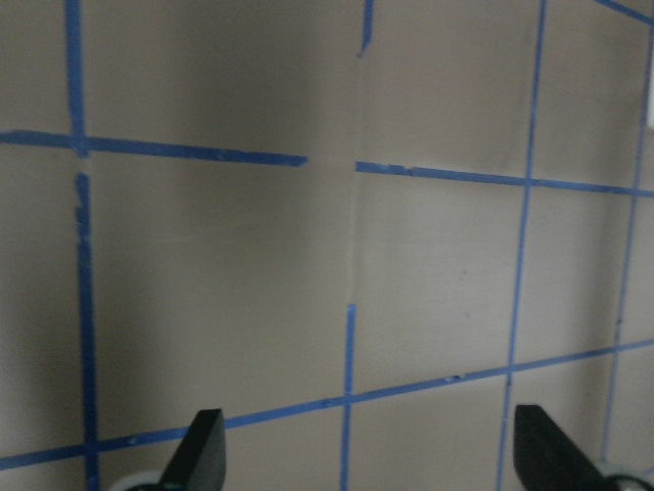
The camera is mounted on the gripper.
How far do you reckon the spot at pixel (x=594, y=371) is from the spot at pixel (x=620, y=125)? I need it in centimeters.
Straight line: 36.4 centimeters.
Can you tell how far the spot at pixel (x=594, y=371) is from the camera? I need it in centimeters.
About 71.8 centimeters from the camera.
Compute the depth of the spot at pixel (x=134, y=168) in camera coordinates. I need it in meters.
The spot at pixel (x=134, y=168) sits about 0.366 meters away.
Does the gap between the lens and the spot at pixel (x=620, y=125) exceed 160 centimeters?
no
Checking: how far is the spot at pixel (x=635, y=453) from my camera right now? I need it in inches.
About 31.8 inches from the camera.
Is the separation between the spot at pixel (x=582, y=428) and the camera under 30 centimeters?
no
